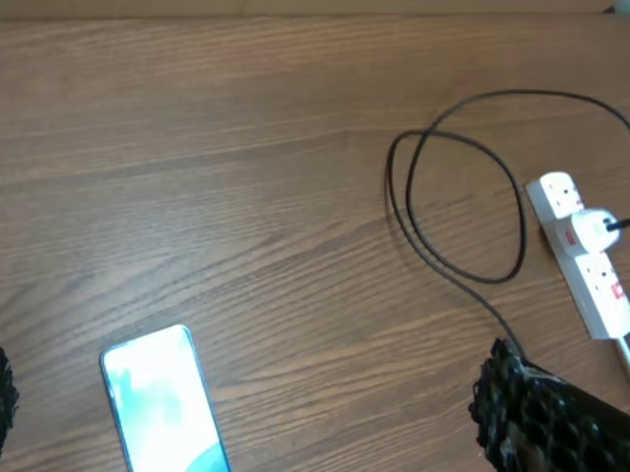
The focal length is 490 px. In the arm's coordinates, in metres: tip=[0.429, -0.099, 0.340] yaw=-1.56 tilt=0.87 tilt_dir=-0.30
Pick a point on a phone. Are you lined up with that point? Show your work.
Phone: at (150, 365)
Where the gripper would land, going straight down: (106, 382)
Error right in the image ≈ 0.033 m
Error up in the image ≈ 0.015 m
Image right, in the arm's axes = (cos(yaw), sin(yaw)) = (cos(-1.56), sin(-1.56)) = (0.011, -1.000)
Image up, in the arm's axes = (-sin(yaw), cos(yaw)) = (1.000, 0.011)
Move = error right × image right + error up × image up = 0.033 × (0.011, -1.000) + 0.015 × (1.000, 0.011) = (0.015, -0.033) m
Goal = tip + move = (0.429, -0.099) + (0.015, -0.033) = (0.444, -0.132) m
Distance to move = √(0.015² + (-0.033)²) = 0.036 m
Lined up (within 0.02 m)? 0.036 ≥ 0.02, so no
